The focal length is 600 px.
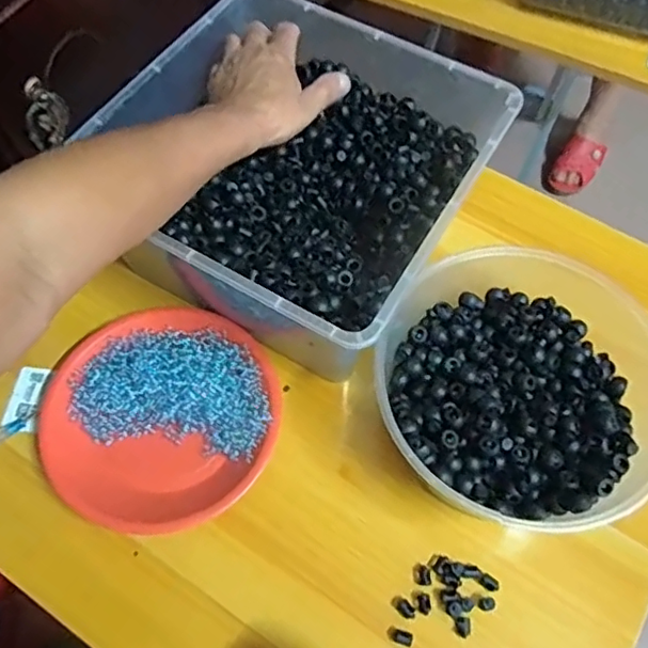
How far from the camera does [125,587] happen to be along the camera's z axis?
55.7 centimetres

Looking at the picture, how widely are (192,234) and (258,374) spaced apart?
0.435 feet

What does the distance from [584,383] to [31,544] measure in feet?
1.655

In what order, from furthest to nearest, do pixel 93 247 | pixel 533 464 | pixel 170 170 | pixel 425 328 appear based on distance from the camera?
pixel 425 328 > pixel 533 464 > pixel 170 170 > pixel 93 247

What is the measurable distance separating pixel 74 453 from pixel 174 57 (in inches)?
14.23

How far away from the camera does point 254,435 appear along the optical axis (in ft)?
1.631

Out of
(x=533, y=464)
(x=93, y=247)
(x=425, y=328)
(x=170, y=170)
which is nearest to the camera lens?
(x=93, y=247)

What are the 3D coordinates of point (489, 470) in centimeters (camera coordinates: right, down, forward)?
(12.9, 11.4, 46.2)

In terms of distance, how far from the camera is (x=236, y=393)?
1.682ft

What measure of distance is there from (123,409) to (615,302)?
16.92 inches

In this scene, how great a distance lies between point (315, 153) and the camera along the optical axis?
1.927 ft

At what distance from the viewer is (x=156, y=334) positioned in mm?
542

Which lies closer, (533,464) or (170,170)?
(170,170)

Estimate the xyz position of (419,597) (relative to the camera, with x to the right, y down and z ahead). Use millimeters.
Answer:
(74, 213, 459)

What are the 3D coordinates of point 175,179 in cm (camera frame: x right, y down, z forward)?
(-10.3, -10.0, 41.7)

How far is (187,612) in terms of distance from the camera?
1.837 feet

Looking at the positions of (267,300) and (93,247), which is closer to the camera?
(93,247)

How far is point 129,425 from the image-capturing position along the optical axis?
1.691 ft

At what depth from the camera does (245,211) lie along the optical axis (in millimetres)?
533

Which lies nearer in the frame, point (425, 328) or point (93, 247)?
point (93, 247)

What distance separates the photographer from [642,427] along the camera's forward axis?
46.4cm

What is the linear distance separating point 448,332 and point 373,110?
0.241m

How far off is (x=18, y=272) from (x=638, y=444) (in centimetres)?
44.4
